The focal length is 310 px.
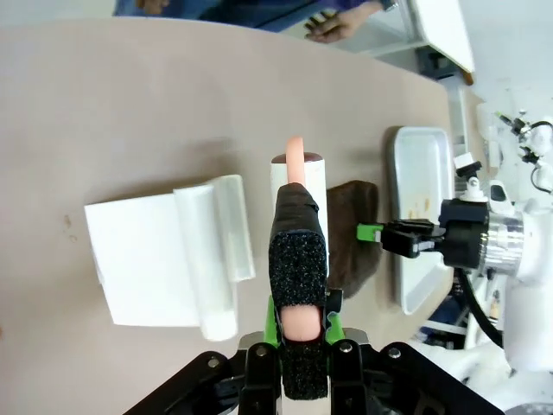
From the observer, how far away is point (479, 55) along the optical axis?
2557mm

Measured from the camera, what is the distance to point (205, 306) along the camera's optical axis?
0.202 m

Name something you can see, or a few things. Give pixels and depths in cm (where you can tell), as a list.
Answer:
- handle (295, 251): 9.5 cm
- roll (316, 190)

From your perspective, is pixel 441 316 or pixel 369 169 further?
pixel 441 316

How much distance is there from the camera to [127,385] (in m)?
0.238

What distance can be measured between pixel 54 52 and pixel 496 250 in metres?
0.494

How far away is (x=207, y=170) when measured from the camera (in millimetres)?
289

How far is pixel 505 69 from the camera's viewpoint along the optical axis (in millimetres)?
2385

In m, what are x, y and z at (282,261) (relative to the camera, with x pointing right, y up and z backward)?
(0.002, -0.015, -0.096)

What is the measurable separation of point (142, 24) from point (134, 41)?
0.019 meters

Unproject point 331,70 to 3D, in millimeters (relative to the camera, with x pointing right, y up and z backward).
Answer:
(76, 198, -403)

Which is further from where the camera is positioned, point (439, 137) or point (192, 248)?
point (439, 137)

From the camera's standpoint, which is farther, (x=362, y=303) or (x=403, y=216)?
(x=403, y=216)

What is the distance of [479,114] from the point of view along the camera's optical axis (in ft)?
6.171

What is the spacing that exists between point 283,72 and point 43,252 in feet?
1.020

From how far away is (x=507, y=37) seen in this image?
7.303 feet

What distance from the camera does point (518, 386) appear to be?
0.544 m

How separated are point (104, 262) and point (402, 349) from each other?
21.8 centimetres
